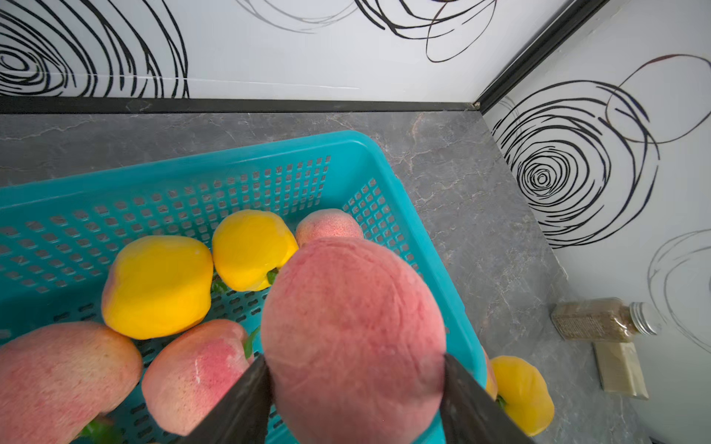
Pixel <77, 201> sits 156 mm from the camera.
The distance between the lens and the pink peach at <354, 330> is 83 mm.
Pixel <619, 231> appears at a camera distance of 458 mm.
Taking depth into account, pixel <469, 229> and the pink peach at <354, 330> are 396 mm apart.
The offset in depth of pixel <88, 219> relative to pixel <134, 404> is -34 mm.
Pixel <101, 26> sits 246 mm from the camera.
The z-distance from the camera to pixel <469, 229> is 425 mm.
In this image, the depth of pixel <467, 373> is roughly 82 mm.
